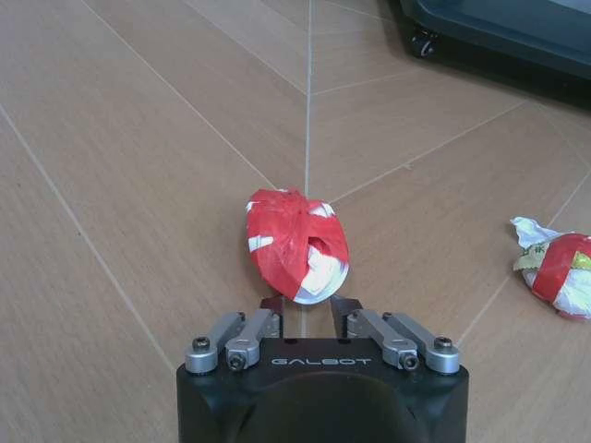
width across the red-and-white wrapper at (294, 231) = 2.3 inches
